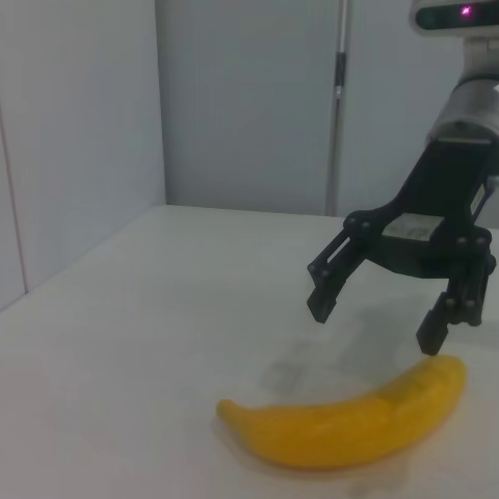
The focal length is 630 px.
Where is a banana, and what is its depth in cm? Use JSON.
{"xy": [348, 424], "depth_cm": 39.4}
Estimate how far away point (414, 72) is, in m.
0.786
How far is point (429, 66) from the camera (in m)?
0.777
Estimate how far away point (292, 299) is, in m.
0.613
